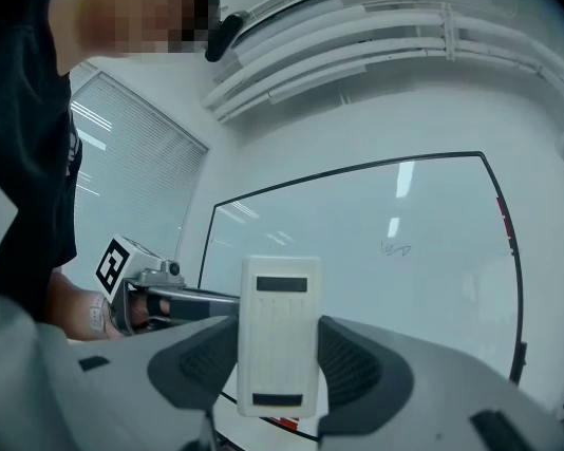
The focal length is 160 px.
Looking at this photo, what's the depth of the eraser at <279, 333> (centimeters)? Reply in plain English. Estimated at 9.6 centimeters.
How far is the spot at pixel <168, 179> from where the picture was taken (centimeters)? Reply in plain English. About 99.0 centimeters.
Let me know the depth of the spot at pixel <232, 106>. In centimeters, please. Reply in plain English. Somewhere near 122.9 centimeters.
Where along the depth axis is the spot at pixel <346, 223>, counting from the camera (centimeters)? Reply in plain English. I'd estimate 47.6 centimeters.
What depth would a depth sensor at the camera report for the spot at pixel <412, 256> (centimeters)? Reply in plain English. The camera is 35.3 centimeters from the spot at pixel <412, 256>.
